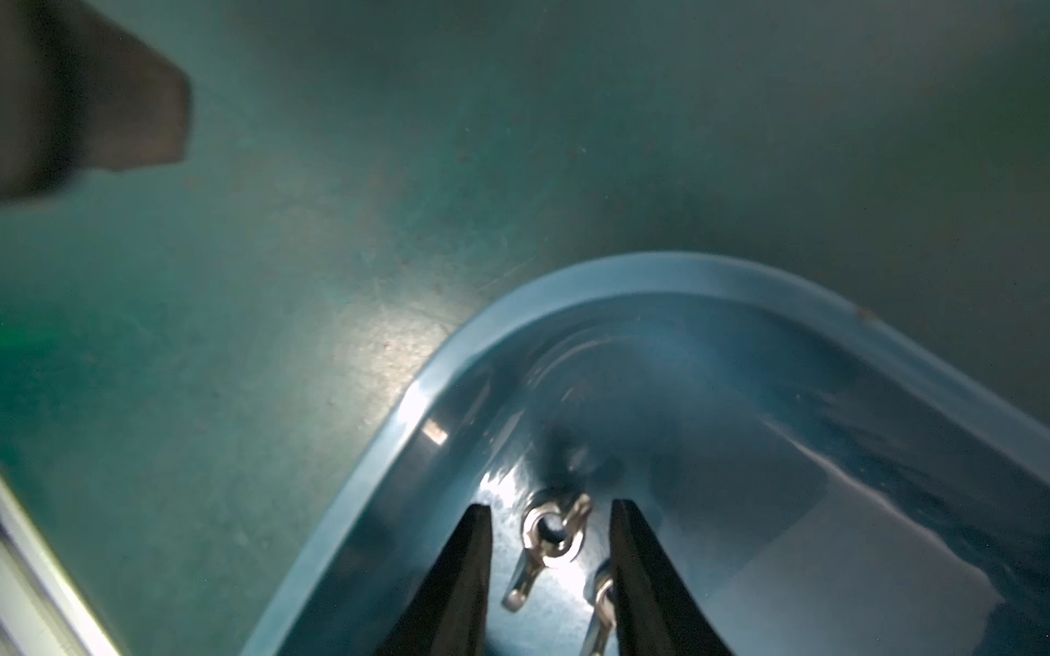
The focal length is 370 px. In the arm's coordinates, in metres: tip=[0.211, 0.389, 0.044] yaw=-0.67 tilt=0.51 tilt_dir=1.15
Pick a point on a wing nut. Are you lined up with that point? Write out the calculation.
Wing nut: at (548, 533)
Going straight down, the gripper lands at: (551, 488)
Error right in the image ≈ -0.001 m
Error up in the image ≈ -0.015 m
Image right, in the arm's axes = (cos(yaw), sin(yaw)) = (cos(-0.67), sin(-0.67)) = (0.784, -0.621)
Image up, in the arm's axes = (-sin(yaw), cos(yaw)) = (0.621, 0.784)
Move = error right × image right + error up × image up = -0.001 × (0.784, -0.621) + (-0.015) × (0.621, 0.784) = (-0.010, -0.011) m
Target = tip + move = (0.211, 0.389) + (-0.010, -0.011) = (0.201, 0.378) m
Length of the move = √((-0.010)² + (-0.011)²) = 0.015 m
Lined up (within 0.02 m)? 0.015 < 0.02, so yes
